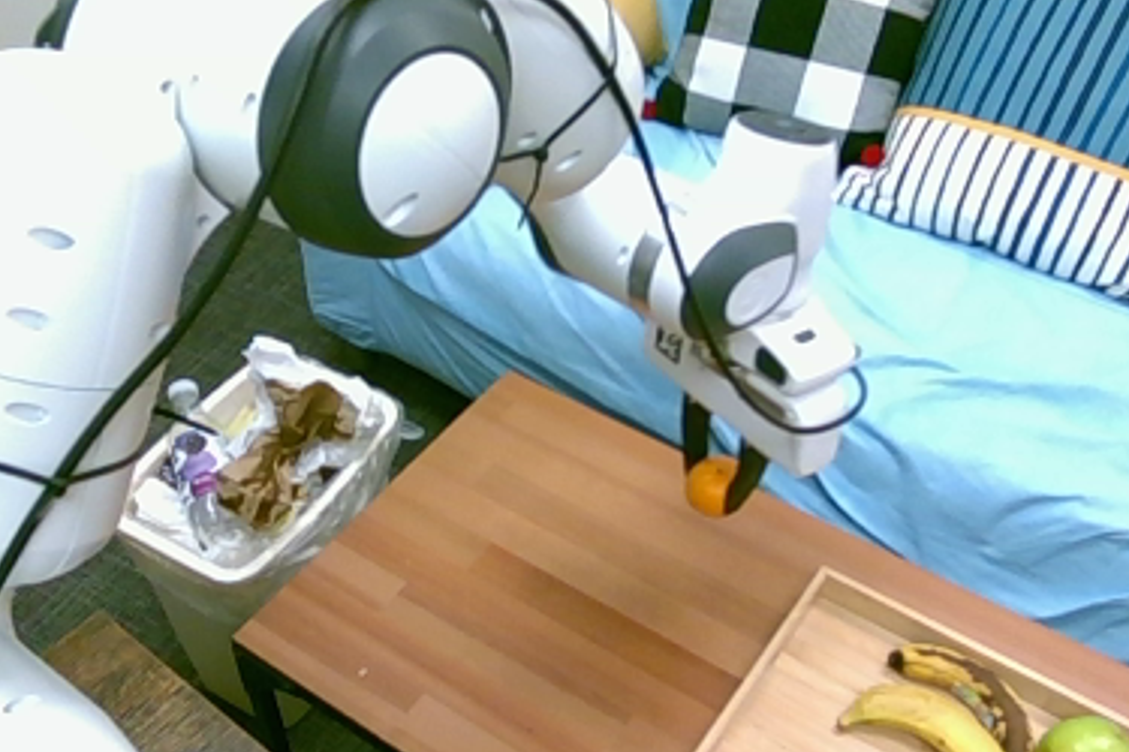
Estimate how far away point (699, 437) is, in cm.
104.3
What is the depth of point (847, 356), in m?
0.90
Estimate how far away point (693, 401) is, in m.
1.03
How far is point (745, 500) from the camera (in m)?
1.05
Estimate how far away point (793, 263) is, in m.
0.82
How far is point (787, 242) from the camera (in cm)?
80.9
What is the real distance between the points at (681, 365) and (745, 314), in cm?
20.4
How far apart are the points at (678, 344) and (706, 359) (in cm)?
3.3
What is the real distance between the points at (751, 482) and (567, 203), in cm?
46.4
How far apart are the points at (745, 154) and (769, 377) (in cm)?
17.2
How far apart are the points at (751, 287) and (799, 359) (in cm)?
11.0
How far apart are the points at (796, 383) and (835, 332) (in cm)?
6.0
